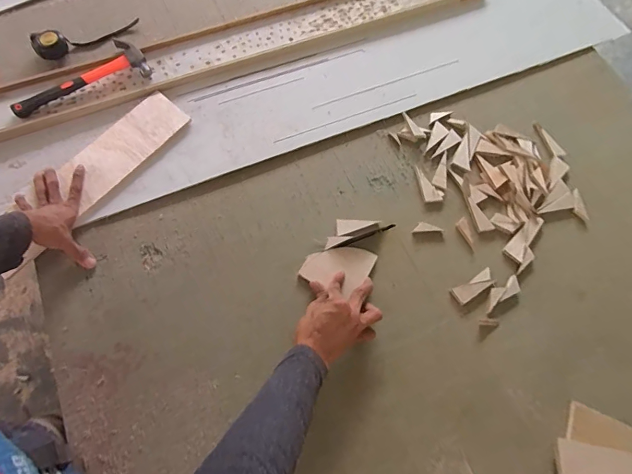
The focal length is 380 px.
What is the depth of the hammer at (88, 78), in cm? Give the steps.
Edge pixels: (9, 107), (146, 62)
Real span parallel to the image plane ≈ 28.8 cm
Apparent span = sqrt((146 - 9)^2 + (107 - 62)^2) = 144 px
Distance = focal length * real span / apparent span = 380 * 28.8 / 144 = 76.0 cm
